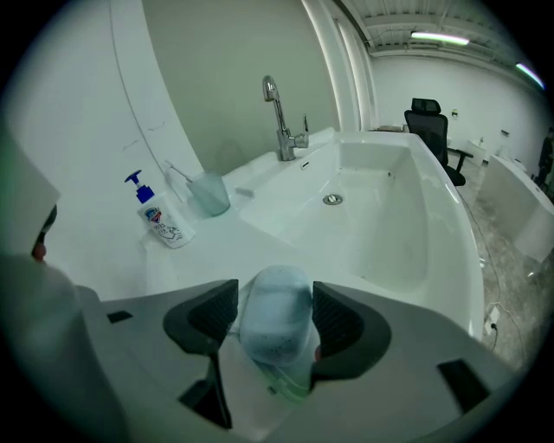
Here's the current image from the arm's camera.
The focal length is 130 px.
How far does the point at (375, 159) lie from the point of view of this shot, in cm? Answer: 44.6 cm
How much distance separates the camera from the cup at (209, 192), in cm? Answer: 25.3 cm
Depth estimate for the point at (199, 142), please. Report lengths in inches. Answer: 16.7 in
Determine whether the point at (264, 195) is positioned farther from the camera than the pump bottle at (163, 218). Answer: yes
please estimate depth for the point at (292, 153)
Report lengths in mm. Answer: 415 mm
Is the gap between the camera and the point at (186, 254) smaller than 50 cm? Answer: yes
